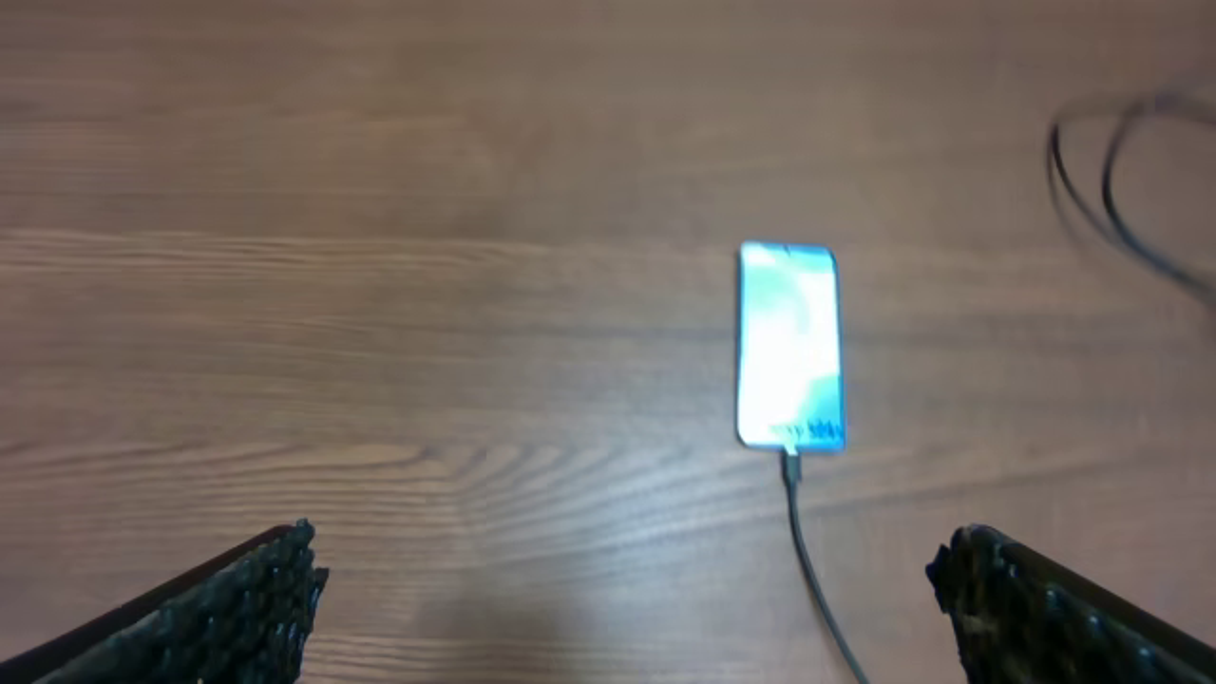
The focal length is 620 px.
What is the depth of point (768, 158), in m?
0.522
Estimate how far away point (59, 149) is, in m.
0.494
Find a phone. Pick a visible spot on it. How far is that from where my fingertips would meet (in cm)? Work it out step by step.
Where the fingertips would meet: pixel (603, 561), depth: about 9.5 cm
Phone: pixel (791, 379), depth: about 44.8 cm
Ahead = object depth - fingertip depth = 44.8 - 9.5 = 35.3 cm
Right of the fingertips: about 13.2 cm
Down from the fingertips: about -0.8 cm
Distance = sqrt(ahead^2 + right^2 + down^2) = sqrt(35.3^2 + 13.2^2 + (-0.8)^2) = 37.7 cm
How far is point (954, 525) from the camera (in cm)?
42.4
